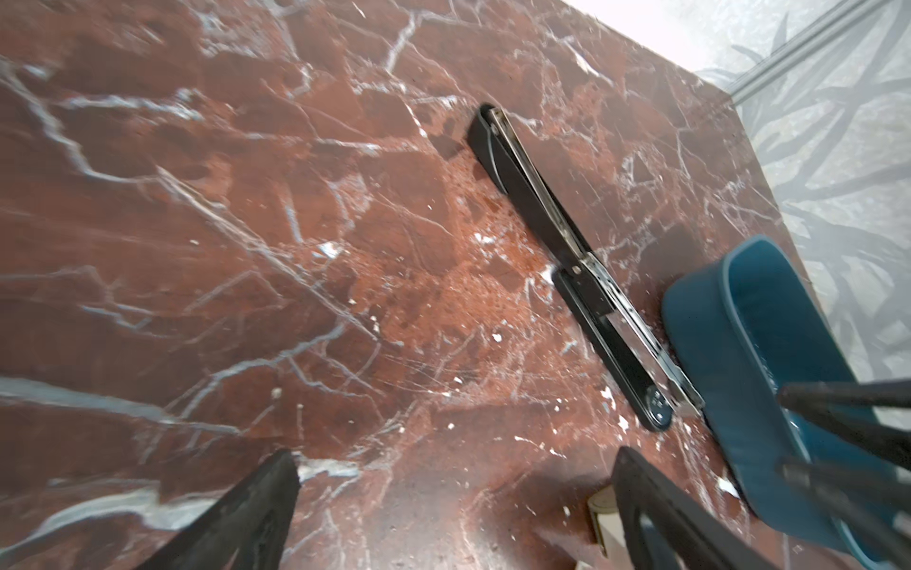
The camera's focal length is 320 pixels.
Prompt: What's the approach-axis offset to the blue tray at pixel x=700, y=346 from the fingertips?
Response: 6.5 in

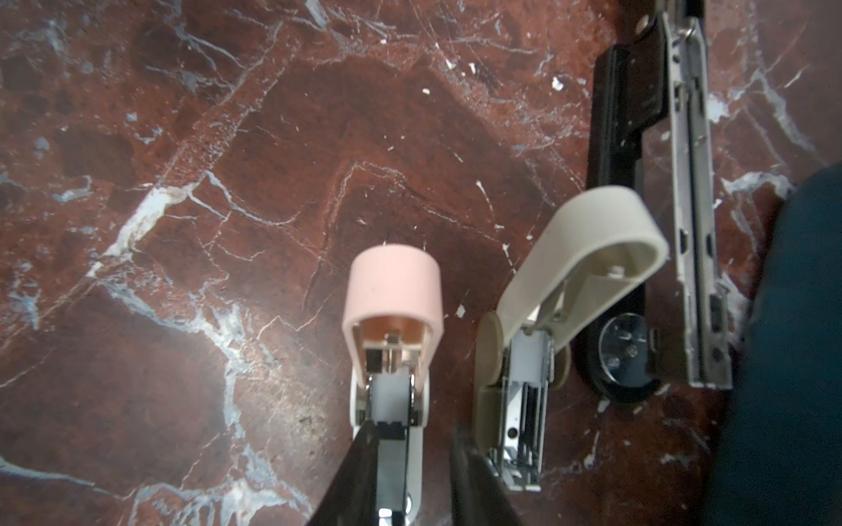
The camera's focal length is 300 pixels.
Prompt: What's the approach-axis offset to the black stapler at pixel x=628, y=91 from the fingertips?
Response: 3.4 in

